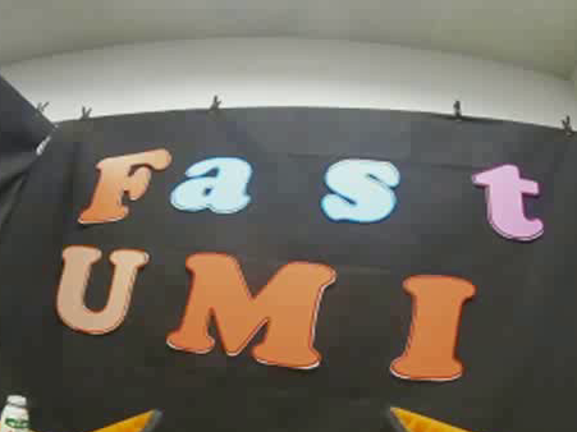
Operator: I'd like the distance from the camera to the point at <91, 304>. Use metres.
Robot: 0.913 metres
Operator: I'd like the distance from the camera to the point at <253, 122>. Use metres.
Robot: 1.106 metres
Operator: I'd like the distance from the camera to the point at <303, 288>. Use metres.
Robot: 0.857 metres
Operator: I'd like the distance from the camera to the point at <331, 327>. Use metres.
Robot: 0.810 metres
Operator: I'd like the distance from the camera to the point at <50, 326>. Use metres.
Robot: 0.918 metres
